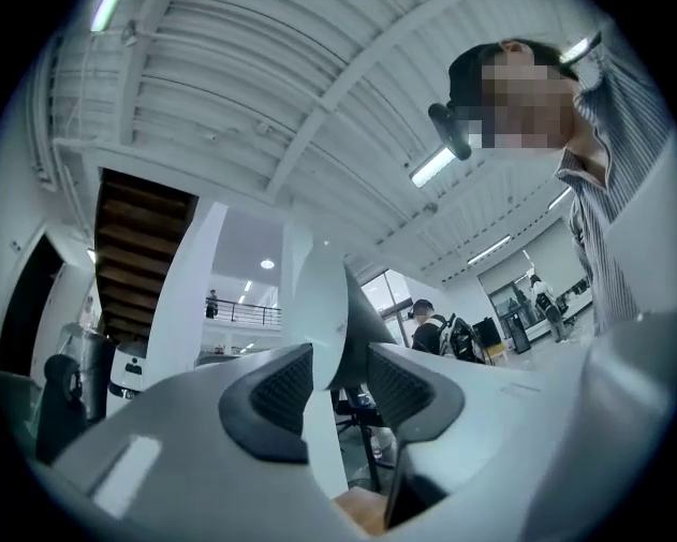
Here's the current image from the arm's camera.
I need the actual distance from the spot at (392, 198) to the spot at (340, 396), not the on-screen one. Measure in cm. Answer in JSON.
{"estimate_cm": 259}
Depth estimate for the spot at (379, 287), please. Measure in cm. Answer in JSON.
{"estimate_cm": 752}
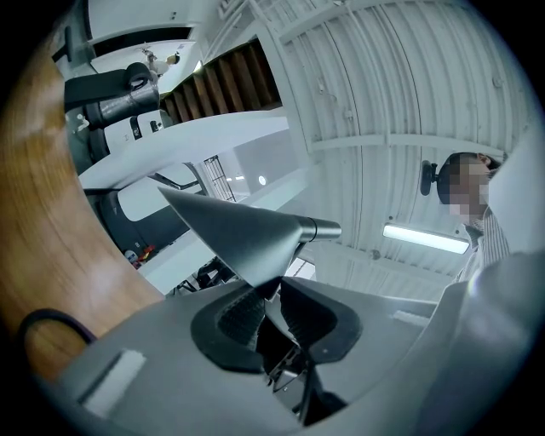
I need the actual distance from the spot at (362, 206) to the spot at (364, 173), not the on-screen one. Measure in cm. Answer in JSON.
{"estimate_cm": 53}
Depth estimate for the spot at (210, 180), please. Measure in cm. Answer in JSON.
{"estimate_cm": 649}
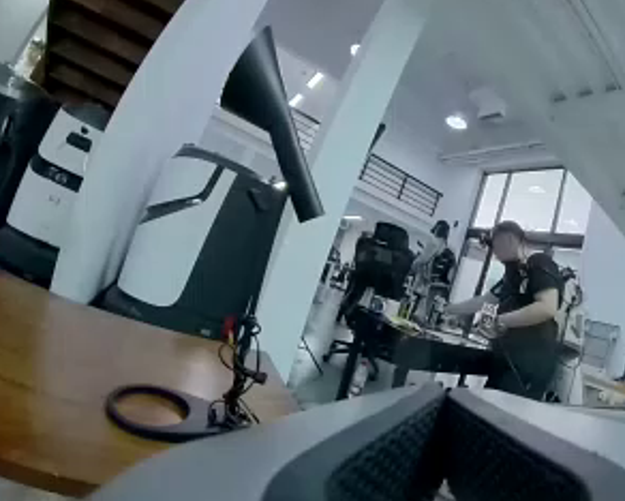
I need the actual distance from the spot at (484, 360) to the spot at (596, 135), not the on-screen one. Measure in cm. Answer in JSON.
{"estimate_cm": 247}
Depth estimate for the spot at (617, 305), please. Measure in cm. Answer in JSON.
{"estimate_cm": 371}
